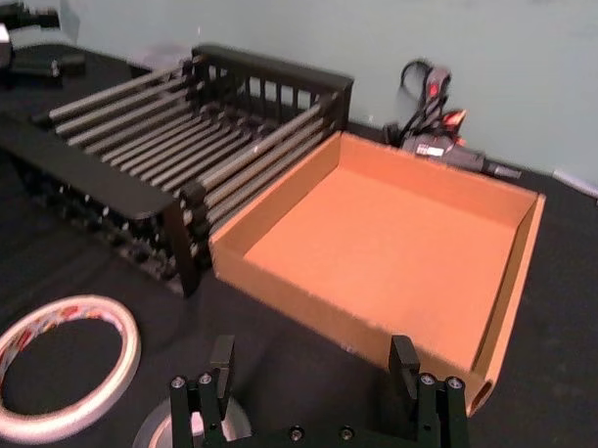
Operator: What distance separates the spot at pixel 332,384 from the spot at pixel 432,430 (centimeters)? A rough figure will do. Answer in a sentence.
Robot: The spot at pixel 332,384 and the spot at pixel 432,430 are 11 cm apart.
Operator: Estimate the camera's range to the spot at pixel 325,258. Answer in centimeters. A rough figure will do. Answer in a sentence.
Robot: The estimated depth of the spot at pixel 325,258 from the camera is 32 cm.
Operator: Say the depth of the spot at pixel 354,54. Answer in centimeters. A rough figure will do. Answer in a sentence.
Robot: The estimated depth of the spot at pixel 354,54 from the camera is 47 cm.
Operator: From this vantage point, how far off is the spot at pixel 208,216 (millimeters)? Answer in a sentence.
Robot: Along the camera's viewing axis, the spot at pixel 208,216 is 284 mm out.
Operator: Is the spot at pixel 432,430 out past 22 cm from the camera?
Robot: No.
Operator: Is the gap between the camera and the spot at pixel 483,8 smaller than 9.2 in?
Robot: No.
